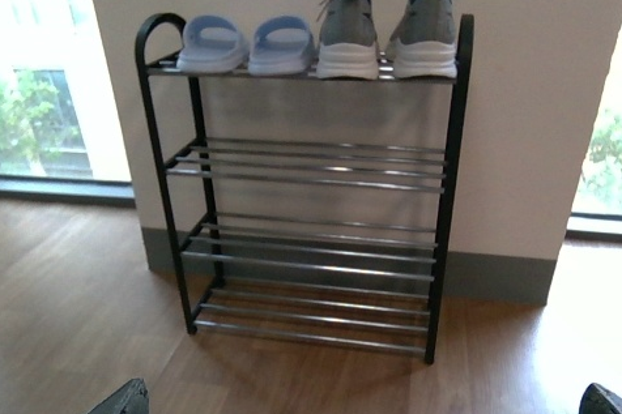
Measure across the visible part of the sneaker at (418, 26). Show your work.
True size ~ 8.0 cm
Edge pixels: (397, 26), (454, 26)
Size in pixels = 454 - 397 = 57 px
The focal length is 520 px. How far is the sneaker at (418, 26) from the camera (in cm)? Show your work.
Distance = focal length * true size / size in pixels = 520 * 8.0 / 57 = 73.0 cm
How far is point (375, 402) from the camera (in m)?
0.914
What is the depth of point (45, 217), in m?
1.573
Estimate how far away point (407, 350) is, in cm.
100.9
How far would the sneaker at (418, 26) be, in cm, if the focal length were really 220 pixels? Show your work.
Distance = focal length * true size / size in pixels = 220 * 8.0 / 57 = 30.9 cm
